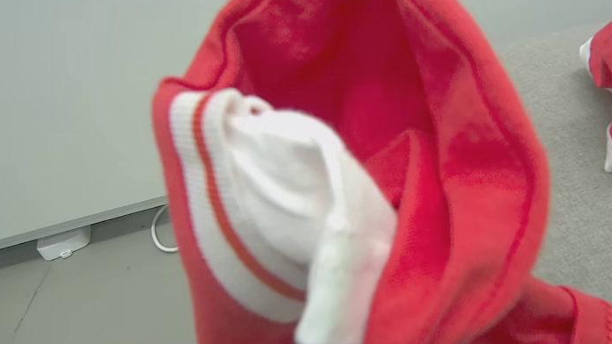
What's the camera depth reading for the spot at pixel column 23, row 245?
1.020 metres
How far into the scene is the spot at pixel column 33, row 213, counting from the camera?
0.885 metres
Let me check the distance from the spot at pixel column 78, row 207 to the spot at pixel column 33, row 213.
0.079 metres
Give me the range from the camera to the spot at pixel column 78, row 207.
0.888 metres
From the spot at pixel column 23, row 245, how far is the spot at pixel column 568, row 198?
1.099 metres
